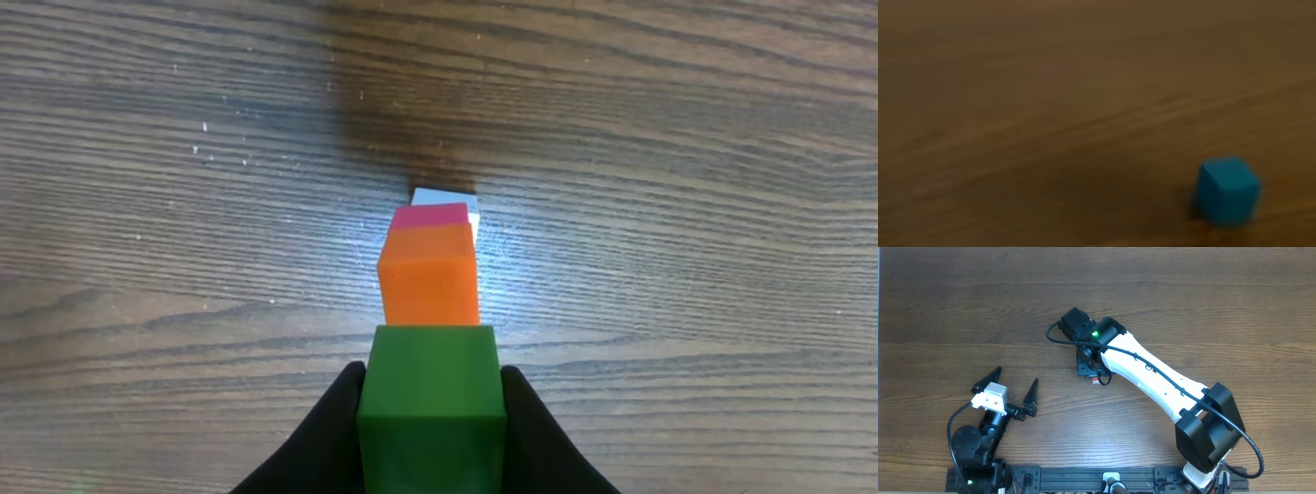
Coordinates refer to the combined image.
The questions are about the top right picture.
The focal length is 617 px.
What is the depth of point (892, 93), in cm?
46.0
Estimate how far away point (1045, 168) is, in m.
0.396
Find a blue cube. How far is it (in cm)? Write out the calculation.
Pixel: (1227, 190)
Endpoints: (1220, 227), (1233, 156)
Apparent size = √((1233 − 1220)² + (227 − 156)²) = 72 px
Physical size ≈ 4.3 cm
Depth = focal length × physical size ÷ apparent size = 617 × 4.3 ÷ 72 = 36.8 cm
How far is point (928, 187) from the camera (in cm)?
37.4
